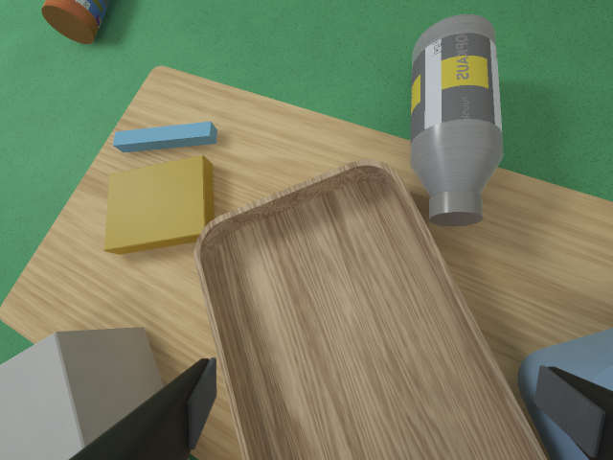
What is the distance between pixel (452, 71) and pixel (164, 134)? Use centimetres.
22.5
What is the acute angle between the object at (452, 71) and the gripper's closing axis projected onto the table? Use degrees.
85
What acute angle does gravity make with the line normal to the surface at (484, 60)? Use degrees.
25
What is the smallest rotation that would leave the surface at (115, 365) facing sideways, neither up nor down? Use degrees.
0
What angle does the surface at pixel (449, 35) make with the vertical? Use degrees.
72
